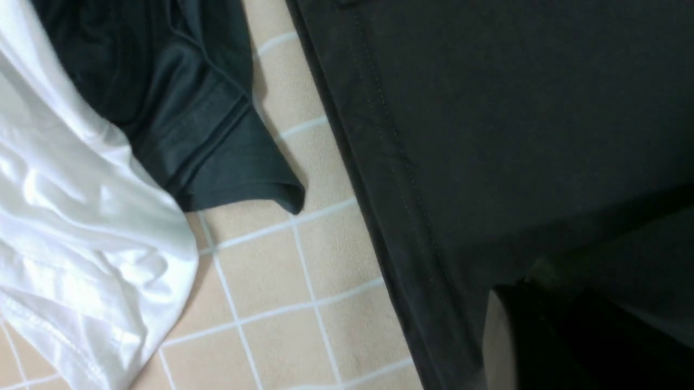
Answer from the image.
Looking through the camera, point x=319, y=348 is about 9.1 in away.
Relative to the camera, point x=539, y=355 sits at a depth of 3.5 in.
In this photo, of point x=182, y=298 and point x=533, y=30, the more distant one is point x=182, y=298.
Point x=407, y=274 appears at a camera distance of 8.4 in.
